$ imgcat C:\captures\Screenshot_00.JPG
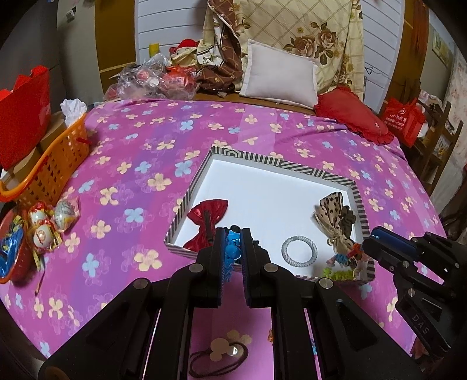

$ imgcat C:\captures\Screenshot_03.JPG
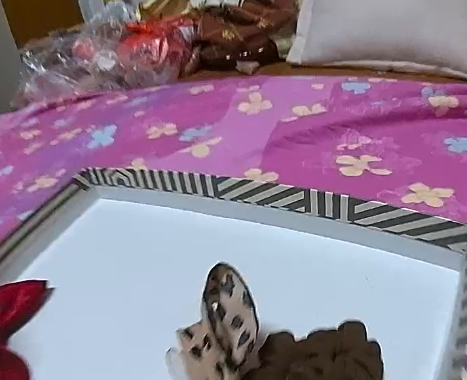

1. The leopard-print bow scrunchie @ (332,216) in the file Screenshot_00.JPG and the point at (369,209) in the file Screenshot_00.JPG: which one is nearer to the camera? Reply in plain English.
Going with the leopard-print bow scrunchie @ (332,216) in the file Screenshot_00.JPG.
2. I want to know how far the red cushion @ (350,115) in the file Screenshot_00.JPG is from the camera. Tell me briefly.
Roughly 62.0 cm from the viewpoint.
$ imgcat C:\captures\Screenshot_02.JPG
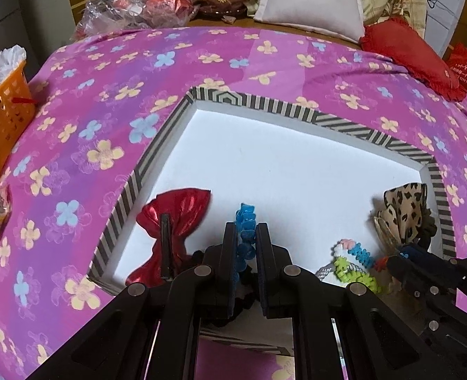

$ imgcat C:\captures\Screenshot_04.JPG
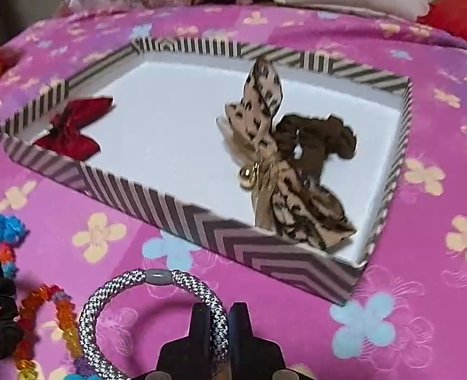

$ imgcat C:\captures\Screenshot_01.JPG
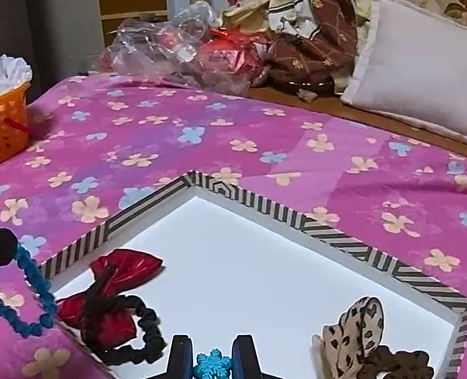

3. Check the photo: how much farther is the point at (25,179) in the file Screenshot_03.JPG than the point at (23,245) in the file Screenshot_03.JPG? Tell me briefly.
18.6 cm.
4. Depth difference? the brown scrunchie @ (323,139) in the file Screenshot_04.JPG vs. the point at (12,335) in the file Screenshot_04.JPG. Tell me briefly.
by 10.2 cm
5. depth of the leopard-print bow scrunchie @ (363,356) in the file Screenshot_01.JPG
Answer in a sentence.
Its depth is about 21.5 cm.
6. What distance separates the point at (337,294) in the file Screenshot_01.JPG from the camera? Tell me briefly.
31.4 cm.
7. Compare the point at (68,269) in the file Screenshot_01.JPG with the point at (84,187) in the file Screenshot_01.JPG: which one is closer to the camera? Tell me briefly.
The point at (68,269) in the file Screenshot_01.JPG, I think.
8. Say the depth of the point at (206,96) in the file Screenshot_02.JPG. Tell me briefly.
Approximately 23.6 cm.
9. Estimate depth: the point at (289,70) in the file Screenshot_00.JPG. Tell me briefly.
Estimated at 73.8 cm.
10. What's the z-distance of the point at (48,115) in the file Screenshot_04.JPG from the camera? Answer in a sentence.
I'd say 31.0 cm.
